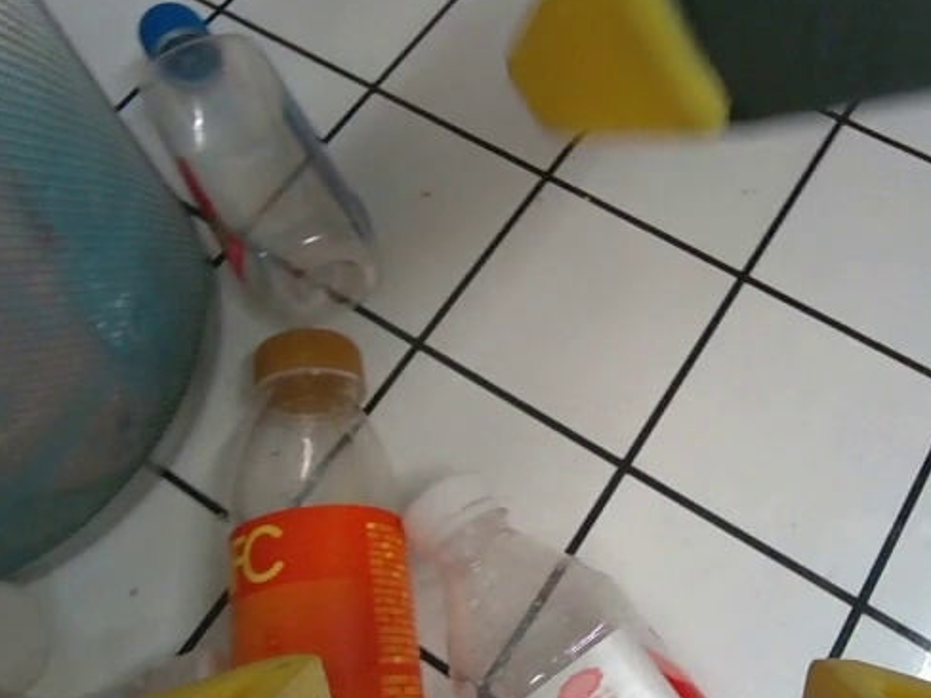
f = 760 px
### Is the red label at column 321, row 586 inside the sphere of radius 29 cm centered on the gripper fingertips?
Yep.

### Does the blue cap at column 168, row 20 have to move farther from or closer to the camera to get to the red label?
Closer.

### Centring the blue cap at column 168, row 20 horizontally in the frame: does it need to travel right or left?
Right.

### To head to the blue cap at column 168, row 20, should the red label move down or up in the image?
Up.

